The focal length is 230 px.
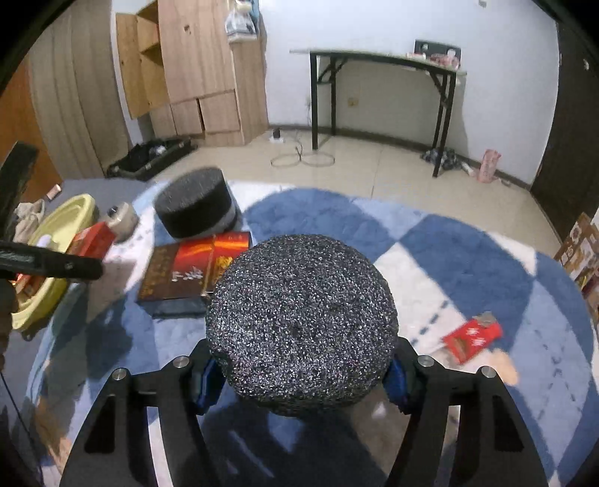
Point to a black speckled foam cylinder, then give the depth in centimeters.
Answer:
(301, 322), 7.3 centimeters

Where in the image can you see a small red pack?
[472,339]

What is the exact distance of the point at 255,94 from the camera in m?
1.49

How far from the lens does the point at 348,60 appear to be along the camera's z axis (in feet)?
3.97

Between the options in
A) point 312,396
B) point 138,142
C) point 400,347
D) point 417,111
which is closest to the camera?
point 312,396

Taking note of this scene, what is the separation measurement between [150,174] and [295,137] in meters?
1.12

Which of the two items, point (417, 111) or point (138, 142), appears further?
point (138, 142)

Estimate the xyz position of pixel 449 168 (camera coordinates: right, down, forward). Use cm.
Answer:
(102.2, -59.7, 127.5)

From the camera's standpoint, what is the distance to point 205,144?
166.2 cm

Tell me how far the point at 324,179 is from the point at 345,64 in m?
0.98

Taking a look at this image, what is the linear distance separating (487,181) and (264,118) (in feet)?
5.95

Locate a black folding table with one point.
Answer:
(382, 60)

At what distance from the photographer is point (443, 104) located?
1.03 meters

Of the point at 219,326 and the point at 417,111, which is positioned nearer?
the point at 219,326

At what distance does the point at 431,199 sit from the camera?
1.08m

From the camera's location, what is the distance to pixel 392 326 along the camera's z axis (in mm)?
74

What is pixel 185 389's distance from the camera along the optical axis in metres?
0.06

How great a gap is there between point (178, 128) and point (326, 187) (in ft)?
4.74

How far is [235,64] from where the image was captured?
3.790 feet

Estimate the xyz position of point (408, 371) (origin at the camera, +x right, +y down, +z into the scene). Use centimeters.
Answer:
(3.9, 4.2, 7.0)

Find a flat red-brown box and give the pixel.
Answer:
(191, 270)

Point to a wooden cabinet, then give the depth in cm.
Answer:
[202, 67], 117.0 cm
